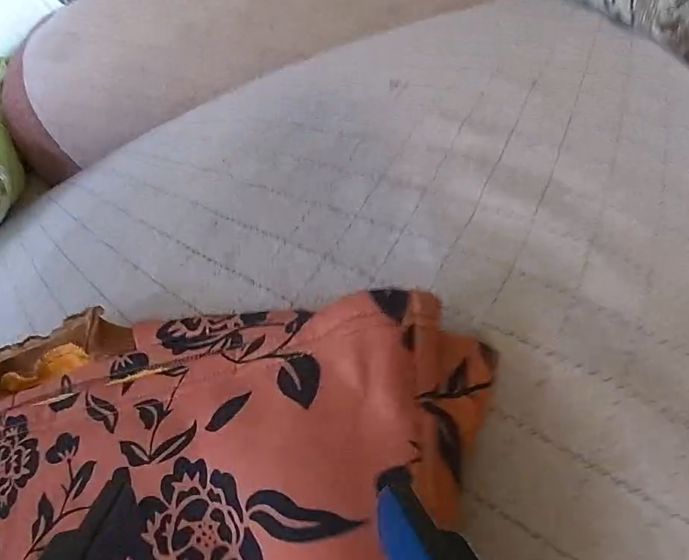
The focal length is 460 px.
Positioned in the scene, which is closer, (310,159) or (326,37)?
(310,159)

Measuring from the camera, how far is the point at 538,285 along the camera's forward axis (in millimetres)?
211

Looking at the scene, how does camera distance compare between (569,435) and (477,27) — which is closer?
(569,435)

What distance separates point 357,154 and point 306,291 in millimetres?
123

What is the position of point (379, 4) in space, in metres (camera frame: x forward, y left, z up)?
(0.479, -0.058, 0.331)

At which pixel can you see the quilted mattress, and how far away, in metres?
(579,227), 0.223 metres

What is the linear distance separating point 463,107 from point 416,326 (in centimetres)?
21.4

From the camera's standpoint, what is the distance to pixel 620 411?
159mm

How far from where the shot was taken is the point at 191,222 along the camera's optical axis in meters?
0.350

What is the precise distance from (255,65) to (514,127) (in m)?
0.352

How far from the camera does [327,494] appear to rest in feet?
0.490

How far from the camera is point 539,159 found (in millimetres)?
263

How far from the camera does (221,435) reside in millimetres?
183

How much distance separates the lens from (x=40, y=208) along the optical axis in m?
0.542

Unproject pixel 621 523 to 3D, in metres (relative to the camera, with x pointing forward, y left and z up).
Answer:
(0.132, -0.110, -0.082)

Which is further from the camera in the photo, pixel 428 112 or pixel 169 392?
pixel 428 112

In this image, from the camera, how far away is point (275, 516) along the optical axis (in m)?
0.147

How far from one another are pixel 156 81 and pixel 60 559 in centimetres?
58.5
